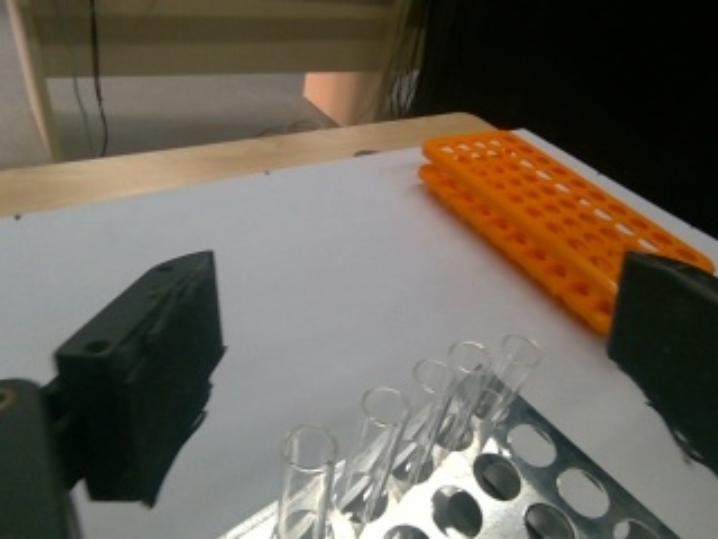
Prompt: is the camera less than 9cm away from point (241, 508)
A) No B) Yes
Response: A

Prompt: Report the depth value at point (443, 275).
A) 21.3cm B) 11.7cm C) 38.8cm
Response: C

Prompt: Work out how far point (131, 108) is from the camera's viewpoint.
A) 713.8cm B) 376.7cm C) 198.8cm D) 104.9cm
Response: C

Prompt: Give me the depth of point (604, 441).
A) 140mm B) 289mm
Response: B

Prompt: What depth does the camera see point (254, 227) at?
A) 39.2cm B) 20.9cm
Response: A

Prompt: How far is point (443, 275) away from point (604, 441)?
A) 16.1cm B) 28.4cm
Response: A

